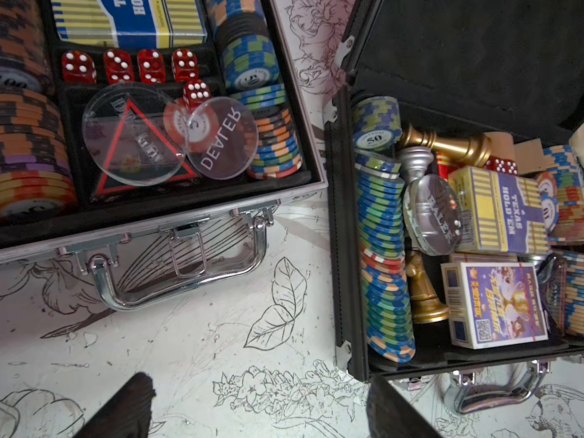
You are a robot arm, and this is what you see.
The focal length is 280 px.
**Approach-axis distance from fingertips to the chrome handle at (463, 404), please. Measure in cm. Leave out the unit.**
8.4

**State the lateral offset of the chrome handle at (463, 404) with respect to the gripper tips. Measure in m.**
right: 0.168

